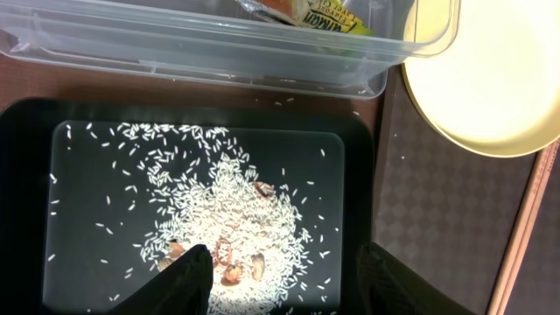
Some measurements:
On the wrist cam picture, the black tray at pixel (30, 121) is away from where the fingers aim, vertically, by 5 millimeters up.
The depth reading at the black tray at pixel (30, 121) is 208 millimeters.
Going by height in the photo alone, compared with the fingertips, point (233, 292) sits lower.
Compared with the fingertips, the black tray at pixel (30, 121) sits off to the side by 187 millimeters to the left.
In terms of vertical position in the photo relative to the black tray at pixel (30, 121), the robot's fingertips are further down.
